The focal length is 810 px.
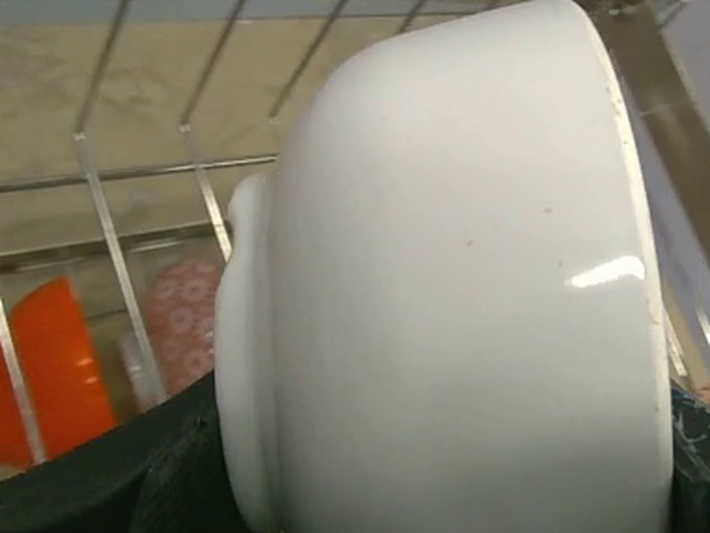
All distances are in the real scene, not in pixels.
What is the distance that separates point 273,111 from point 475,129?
1.954 feet

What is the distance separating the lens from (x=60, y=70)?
602 millimetres

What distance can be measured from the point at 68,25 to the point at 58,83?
52 mm

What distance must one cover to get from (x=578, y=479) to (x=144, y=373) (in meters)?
0.39

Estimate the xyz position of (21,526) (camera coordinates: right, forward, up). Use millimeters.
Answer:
(-28, 76, -22)

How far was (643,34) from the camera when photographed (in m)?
0.35

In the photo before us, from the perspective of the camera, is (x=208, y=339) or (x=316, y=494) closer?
(x=316, y=494)

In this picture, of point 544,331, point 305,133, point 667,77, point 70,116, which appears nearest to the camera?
point 544,331

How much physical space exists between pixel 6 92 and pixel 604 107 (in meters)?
0.56

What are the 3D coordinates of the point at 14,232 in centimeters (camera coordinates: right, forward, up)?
(-21.2, 54.9, 2.3)

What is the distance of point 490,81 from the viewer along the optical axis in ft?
0.32

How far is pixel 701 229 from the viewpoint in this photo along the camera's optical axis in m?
0.34

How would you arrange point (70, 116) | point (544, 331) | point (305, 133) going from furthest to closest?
point (70, 116) → point (305, 133) → point (544, 331)

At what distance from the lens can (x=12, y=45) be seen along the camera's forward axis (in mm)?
591

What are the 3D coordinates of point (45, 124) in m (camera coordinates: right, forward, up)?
(-0.207, 0.582, 0.098)

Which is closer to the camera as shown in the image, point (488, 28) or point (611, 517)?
point (611, 517)

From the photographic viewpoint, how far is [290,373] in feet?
0.33

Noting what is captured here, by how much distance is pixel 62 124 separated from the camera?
23.15 inches

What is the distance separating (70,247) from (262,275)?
47.8 centimetres

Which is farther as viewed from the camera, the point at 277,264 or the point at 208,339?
the point at 208,339

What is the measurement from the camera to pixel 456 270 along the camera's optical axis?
0.293ft

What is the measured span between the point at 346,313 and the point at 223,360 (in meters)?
0.02

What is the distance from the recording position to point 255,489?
0.11 metres
